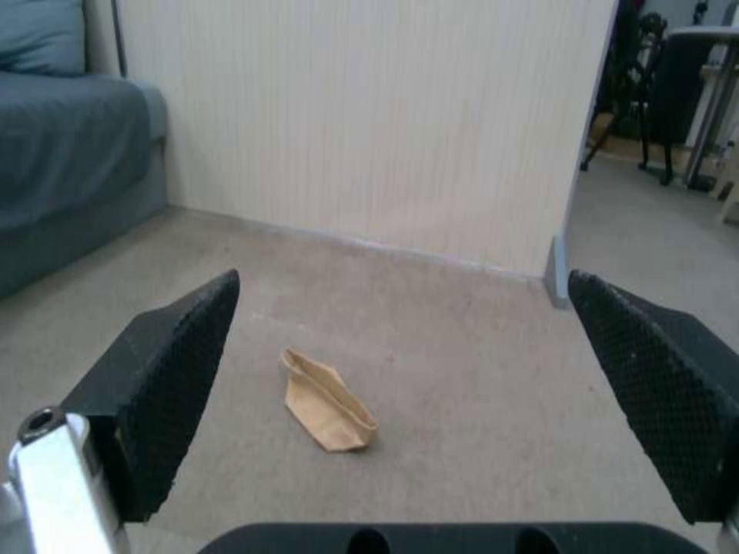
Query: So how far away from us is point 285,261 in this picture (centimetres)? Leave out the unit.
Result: 102.1
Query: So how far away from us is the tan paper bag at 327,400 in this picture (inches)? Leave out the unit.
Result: 23.9
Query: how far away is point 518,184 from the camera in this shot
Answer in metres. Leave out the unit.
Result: 1.032
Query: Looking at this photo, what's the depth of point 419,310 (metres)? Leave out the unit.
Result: 0.905
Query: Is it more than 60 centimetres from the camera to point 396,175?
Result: yes
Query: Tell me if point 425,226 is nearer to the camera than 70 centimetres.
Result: no
